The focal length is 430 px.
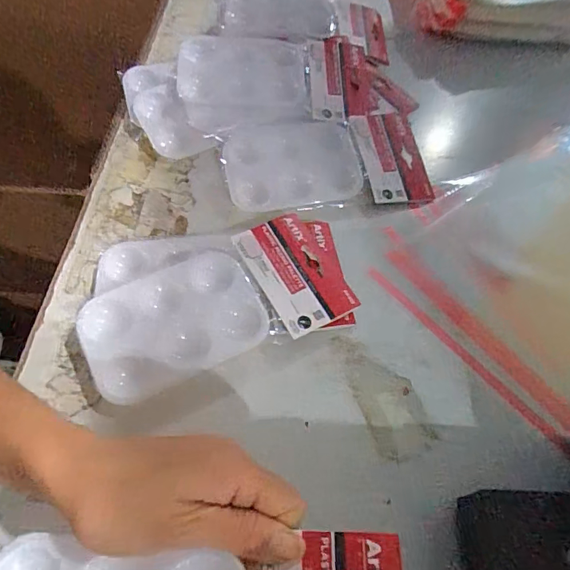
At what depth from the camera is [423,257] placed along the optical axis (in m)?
0.385

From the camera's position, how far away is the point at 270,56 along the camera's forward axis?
440 millimetres

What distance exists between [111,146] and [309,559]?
40.0cm

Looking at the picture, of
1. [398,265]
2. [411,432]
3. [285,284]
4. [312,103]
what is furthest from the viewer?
[312,103]

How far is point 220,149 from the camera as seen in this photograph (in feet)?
1.334

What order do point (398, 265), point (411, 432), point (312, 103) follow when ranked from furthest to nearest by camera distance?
point (312, 103) > point (398, 265) > point (411, 432)

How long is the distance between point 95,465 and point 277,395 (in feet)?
0.454

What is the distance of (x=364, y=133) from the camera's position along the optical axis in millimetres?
422

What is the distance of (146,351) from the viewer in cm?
29.9

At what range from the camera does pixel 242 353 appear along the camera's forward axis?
306mm

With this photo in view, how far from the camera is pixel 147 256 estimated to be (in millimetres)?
347

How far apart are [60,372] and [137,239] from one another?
12.0 cm

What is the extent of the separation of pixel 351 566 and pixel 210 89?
0.388m

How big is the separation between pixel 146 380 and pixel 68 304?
0.101 meters

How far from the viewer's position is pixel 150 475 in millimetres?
187

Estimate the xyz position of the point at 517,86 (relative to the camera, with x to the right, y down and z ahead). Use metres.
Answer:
(0.305, -0.260, 0.568)

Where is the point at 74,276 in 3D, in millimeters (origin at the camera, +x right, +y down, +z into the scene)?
(-171, -7, 351)

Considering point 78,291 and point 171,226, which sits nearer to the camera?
point 78,291

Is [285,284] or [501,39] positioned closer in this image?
[285,284]

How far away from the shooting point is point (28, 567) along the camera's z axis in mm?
200

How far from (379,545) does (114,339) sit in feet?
0.683

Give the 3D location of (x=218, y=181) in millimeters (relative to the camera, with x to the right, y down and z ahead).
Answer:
(-62, -96, 400)
